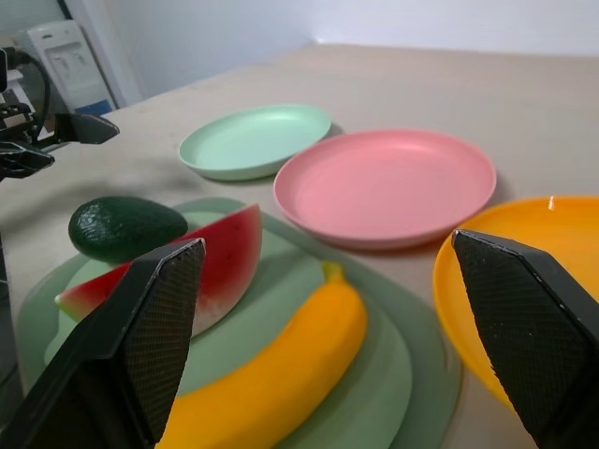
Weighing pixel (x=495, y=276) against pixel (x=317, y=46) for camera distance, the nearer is pixel (x=495, y=276).
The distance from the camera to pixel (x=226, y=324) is 9.1 in.
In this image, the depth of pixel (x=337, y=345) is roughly 6.8 in.
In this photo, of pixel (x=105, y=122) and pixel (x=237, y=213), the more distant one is pixel (x=105, y=122).
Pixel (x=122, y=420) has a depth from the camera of 2.4 in.
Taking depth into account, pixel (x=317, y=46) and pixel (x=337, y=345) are 33.0 in apart.
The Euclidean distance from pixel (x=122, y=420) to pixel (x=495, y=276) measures 3.1 in.
